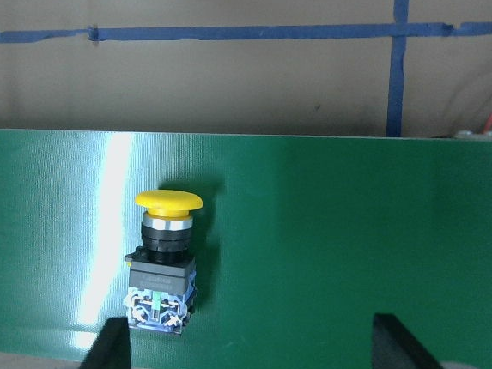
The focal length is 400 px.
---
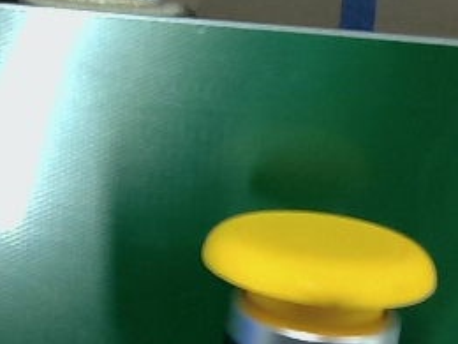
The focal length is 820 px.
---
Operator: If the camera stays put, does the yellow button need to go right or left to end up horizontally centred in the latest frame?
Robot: left
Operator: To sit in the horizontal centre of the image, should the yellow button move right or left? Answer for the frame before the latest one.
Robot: right
